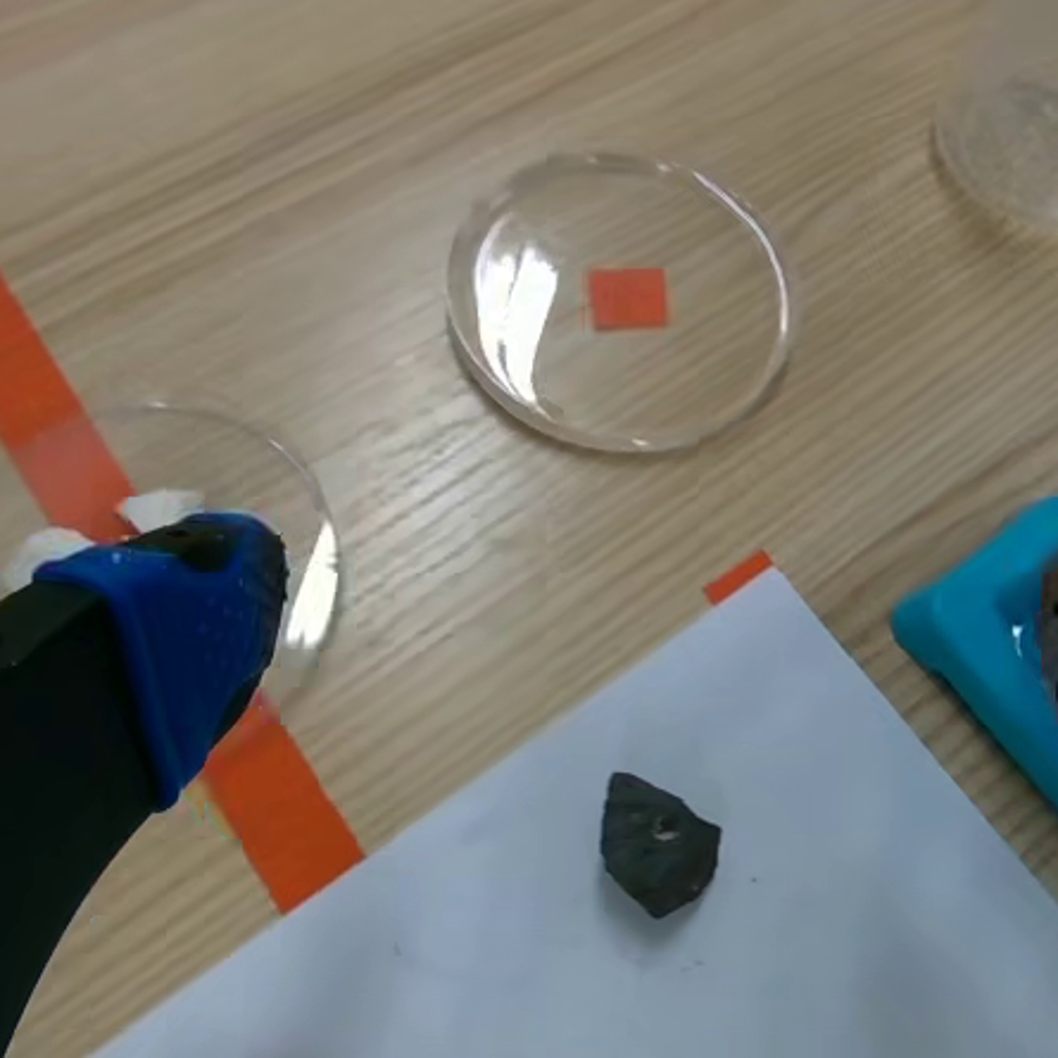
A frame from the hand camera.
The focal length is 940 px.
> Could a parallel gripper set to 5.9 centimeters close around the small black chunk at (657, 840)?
yes
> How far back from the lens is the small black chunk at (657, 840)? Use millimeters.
183 millimeters
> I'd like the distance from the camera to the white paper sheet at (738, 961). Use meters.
0.192 meters
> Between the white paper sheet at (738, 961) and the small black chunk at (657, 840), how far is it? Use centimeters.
3.5 centimeters
